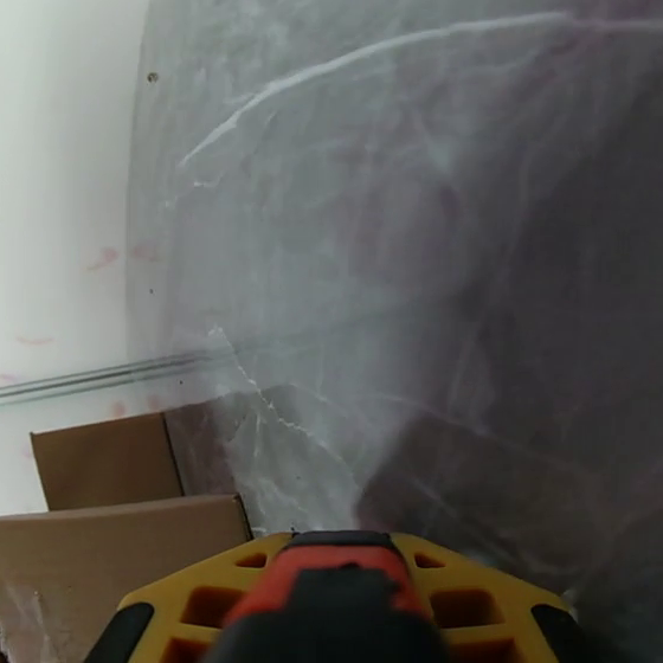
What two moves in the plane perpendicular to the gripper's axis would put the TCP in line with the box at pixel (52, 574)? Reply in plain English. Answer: To center the box at pixel (52, 574) on the tool axis, the gripper moves 151 millimeters left and 130 millimeters down.
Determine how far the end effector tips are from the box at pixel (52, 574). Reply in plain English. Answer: Measured from the fingertips, the box at pixel (52, 574) is 206 millimeters away.
